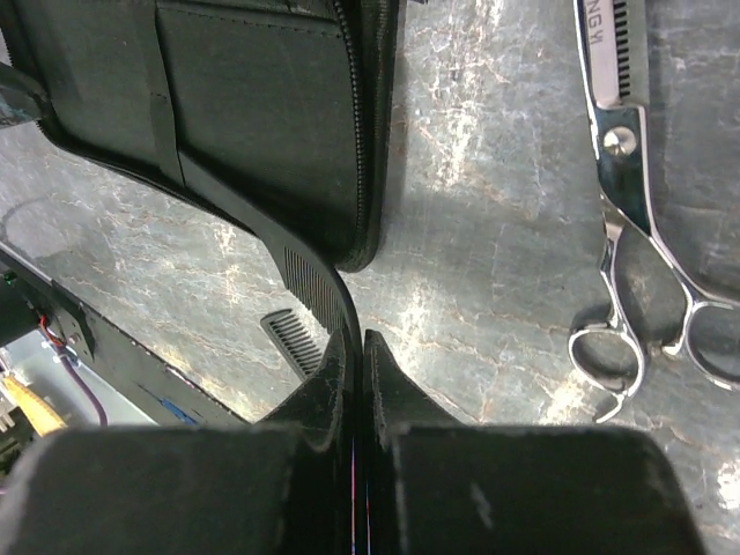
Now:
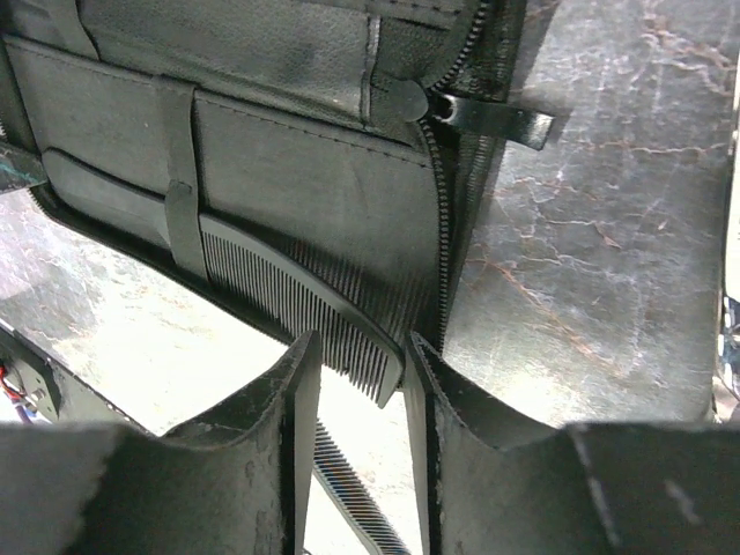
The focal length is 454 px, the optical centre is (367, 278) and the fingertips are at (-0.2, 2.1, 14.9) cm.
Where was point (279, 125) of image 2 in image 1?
[224, 20]
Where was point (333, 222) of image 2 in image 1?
[278, 108]
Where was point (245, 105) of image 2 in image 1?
[197, 7]
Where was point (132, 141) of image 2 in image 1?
[116, 62]
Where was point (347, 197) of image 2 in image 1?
[285, 79]
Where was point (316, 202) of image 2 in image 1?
[263, 91]
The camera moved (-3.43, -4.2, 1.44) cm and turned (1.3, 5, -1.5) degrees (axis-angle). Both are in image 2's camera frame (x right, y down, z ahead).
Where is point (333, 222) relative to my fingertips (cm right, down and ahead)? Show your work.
In image 1: (278, 108)
Lens distortion: small
Without the rotation = (278, 108) rotated by (-1.3, -5, 1.5) degrees = (241, 113)
Parallax in y = 113 − 222 = -109 px
Pixels from centre = 113 − 278 = -165 px
Depth = (focal length × move down − pixels from centre × move ahead) / parallax = (454 × (-4.2) − (-165) × 1.44) / (-109) = (-1906.8 − (-237.6)) / (-109) = -1669.2 / (-109) = 15.3 cm
Right of the camera = (x − centre x) × depth / focal length = (333 − 367) × 15.3 / 454 = -1.1 cm
Down from the camera = (y − centre y) × depth / focal length = (222 − 278) × 15.3 / 454 = -1.9 cm
Offset = (right, down, depth) − fingertips = (-1.1, -1.9, 15.3) − (-0.2, 2.1, 14.9) = (-0.9, -4.0, 0.4) cm
Is that point where the fingertips would close? no
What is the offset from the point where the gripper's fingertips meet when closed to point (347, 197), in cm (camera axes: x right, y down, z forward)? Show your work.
In image 1: (285, 79)
Lens distortion: small
Without the rotation = (285, 79) rotated by (-1.3, -5, 1.5) degrees = (250, 85)
Parallax in y = 85 − 197 = -112 px
Pixels from centre = 85 − 278 = -193 px
Depth = (focal length × move down − pixels from centre × move ahead) / parallax = (454 × (-4.2) − (-193) × 1.44) / (-112) = (-1906.8 − (-277.92)) / (-112) = -1628.88 / (-112) = 14.5 cm
Right of the camera = (x − centre x) × depth / focal length = (347 − 367) × 14.5 / 454 = -0.6 cm
Down from the camera = (y − centre y) × depth / focal length = (197 − 278) × 14.5 / 454 = -2.6 cm
Offset = (right, down, depth) − fingertips = (-0.6, -2.6, 14.5) − (-0.2, 2.1, 14.9) = (-0.4, -4.7, -0.4) cm
Is that point where the fingertips would close? no
